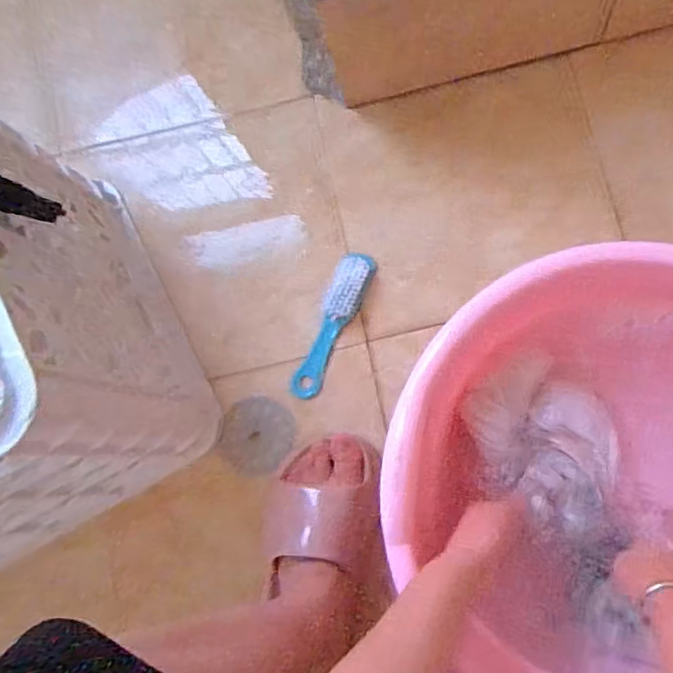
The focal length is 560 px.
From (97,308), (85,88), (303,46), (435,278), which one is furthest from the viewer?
(85,88)

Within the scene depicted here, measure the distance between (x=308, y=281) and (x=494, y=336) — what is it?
24.7 cm

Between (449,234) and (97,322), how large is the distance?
0.359 metres

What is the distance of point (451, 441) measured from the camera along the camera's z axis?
17.91 inches

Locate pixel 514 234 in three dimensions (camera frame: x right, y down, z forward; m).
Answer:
(0.204, -0.114, 0.604)

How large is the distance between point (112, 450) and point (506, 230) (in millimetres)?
444

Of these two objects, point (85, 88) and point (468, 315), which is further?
point (85, 88)

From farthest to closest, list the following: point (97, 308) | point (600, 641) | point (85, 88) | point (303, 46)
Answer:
1. point (85, 88)
2. point (303, 46)
3. point (97, 308)
4. point (600, 641)

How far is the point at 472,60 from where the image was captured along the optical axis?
65.7 cm

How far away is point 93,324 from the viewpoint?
0.527 meters

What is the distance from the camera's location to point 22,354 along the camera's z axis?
38.1cm

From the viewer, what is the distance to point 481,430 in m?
0.468

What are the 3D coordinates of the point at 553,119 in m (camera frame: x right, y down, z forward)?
(0.253, -0.248, 0.614)

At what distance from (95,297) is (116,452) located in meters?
0.144

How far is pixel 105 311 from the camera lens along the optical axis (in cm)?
55.8

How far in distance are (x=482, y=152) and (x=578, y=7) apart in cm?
18.4

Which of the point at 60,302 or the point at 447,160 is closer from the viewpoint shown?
the point at 60,302

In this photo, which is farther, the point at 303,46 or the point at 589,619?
the point at 303,46

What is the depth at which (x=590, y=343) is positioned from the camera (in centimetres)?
47.1

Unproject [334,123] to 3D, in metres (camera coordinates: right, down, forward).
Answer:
(0.007, -0.243, 0.666)

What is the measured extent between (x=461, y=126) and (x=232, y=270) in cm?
31.0

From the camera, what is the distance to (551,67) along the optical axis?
632 millimetres

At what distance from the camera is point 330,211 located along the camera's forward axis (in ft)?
2.103
